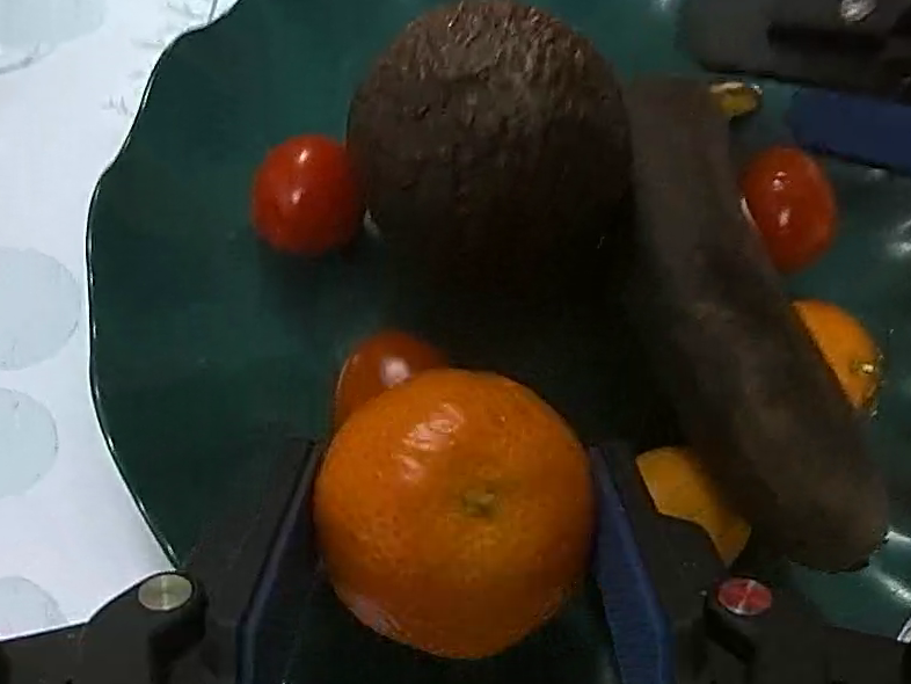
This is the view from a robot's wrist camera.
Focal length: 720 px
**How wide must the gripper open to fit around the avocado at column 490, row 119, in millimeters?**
56

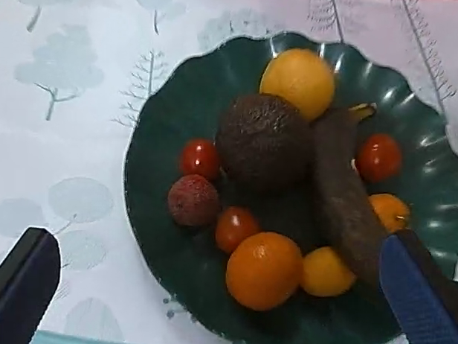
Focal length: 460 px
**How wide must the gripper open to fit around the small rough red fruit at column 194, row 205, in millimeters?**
31

